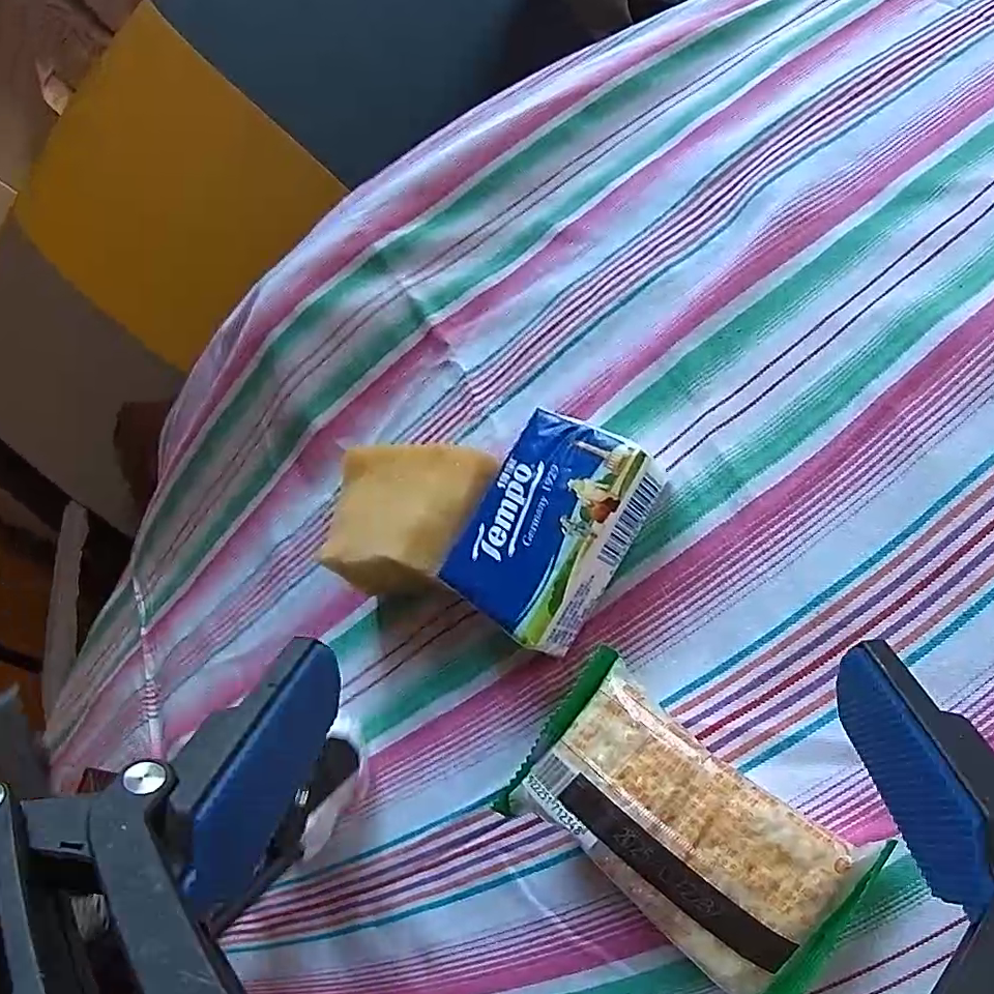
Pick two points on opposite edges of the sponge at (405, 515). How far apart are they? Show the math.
Physical size: about 6.4 cm
Edge pixels: (384, 595), (425, 444)
Size in pixels = sqrt((425 - 384)^2 + (595 - 444)^2) = 156 px
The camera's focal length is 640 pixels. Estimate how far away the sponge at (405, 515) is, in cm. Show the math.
Distance = focal length * physical size / size in pixels = 640 * 6.4 / 156 = 26.3 cm
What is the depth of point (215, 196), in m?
0.687
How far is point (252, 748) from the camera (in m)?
0.076
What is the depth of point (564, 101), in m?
0.325
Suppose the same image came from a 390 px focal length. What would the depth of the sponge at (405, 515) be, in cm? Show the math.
Distance = focal length * physical size / size in pixels = 390 * 6.4 / 156 = 16.0 cm
